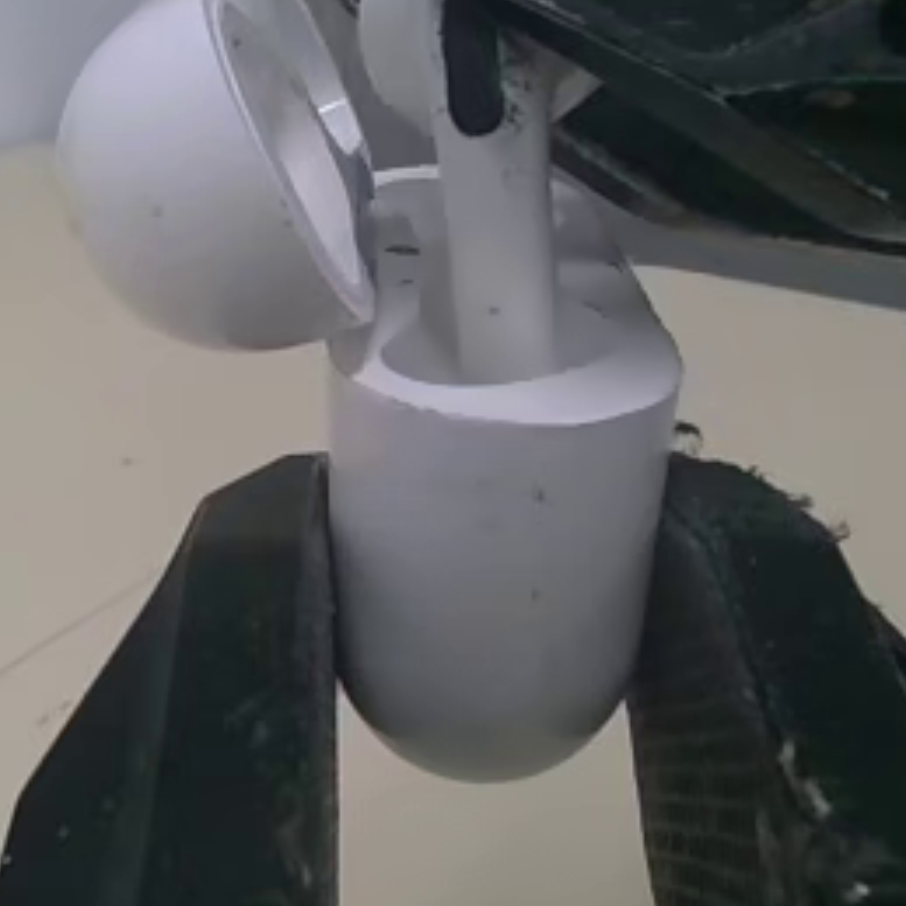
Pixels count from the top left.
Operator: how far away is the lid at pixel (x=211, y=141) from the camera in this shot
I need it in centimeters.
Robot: 7.2 cm
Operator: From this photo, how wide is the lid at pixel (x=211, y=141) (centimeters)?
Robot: 1.8 cm
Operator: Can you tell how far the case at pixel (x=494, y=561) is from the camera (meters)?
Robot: 0.077 m
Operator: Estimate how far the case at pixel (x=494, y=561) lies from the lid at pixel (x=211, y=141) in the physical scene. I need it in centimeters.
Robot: 2.8 cm
